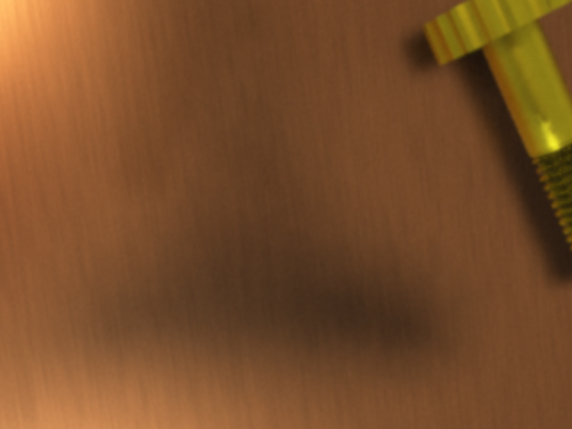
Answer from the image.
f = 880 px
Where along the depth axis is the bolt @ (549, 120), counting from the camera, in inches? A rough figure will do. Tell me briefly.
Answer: The estimated depth of the bolt @ (549, 120) from the camera is 7 in.
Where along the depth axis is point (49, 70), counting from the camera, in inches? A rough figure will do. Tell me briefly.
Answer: The estimated depth of point (49, 70) from the camera is 7 in.
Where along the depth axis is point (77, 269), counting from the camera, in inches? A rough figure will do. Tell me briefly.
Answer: The estimated depth of point (77, 269) from the camera is 7 in.
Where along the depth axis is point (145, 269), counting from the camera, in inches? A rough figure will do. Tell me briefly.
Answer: The estimated depth of point (145, 269) from the camera is 7 in.
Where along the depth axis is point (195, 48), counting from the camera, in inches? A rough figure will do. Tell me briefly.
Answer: The estimated depth of point (195, 48) from the camera is 7 in.
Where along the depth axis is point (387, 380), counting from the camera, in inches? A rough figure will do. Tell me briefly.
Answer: The estimated depth of point (387, 380) from the camera is 8 in.
